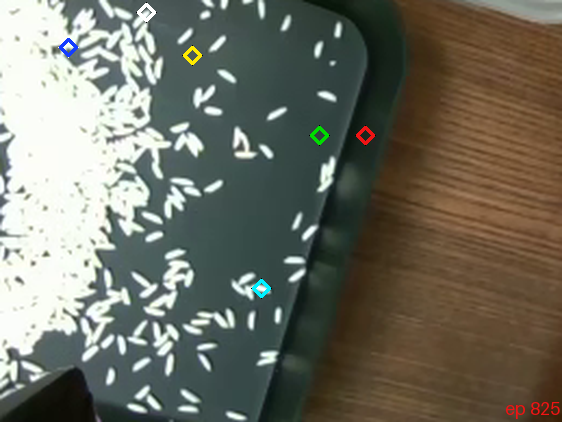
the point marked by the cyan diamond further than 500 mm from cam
No
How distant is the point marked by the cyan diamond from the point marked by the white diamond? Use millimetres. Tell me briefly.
About 95 mm.
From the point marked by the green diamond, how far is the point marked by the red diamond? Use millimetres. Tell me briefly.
Roughly 15 mm.
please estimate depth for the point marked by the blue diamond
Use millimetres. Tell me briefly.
Around 234 mm.
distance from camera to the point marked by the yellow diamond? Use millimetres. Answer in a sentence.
It's roughly 231 mm from the lens.
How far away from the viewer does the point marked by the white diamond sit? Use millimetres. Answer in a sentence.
I'd estimate 229 mm.
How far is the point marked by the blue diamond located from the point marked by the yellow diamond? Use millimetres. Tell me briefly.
Roughly 37 mm in a straight line.
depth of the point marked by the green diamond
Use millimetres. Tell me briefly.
About 232 mm from the camera.
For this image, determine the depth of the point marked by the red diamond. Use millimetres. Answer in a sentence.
The point marked by the red diamond sits about 228 mm away.
